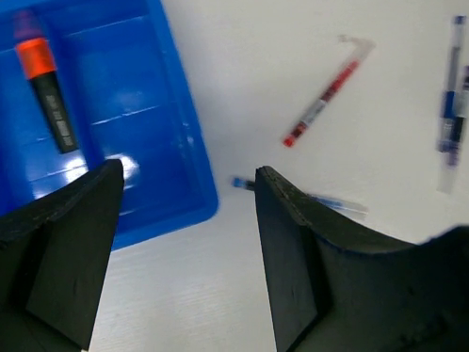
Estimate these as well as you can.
**Operator question: is the blue pen @ column 460, row 20 to the gripper's left in this view? Return a boolean.**
false

**left/right distance from the fingertips to the red pen @ column 363, row 45
[centimeters]**
right: 17.4

**Teleop check — nudging the hand 50 cm forward, would it still be short of the red pen @ column 363, row 45? Return a boolean.**
false

